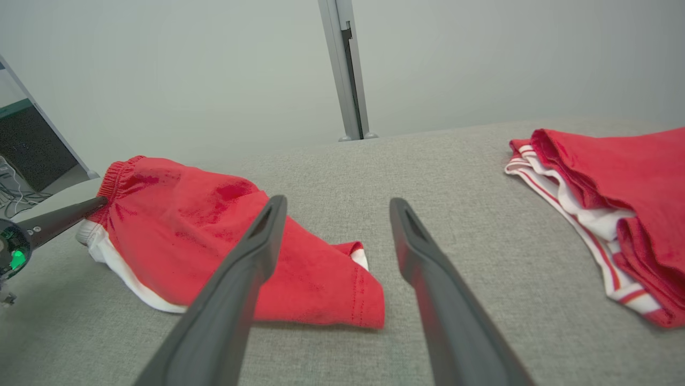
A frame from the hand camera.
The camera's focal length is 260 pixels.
The spot at <307, 363> and the garment at <321, 289> sit about 4 cm from each other.
The camera sees the garment at <321, 289> at a depth of 17 cm.
Given the spot at <388, 301> and the spot at <461, 84>, the farther one from the lens is the spot at <461, 84>.
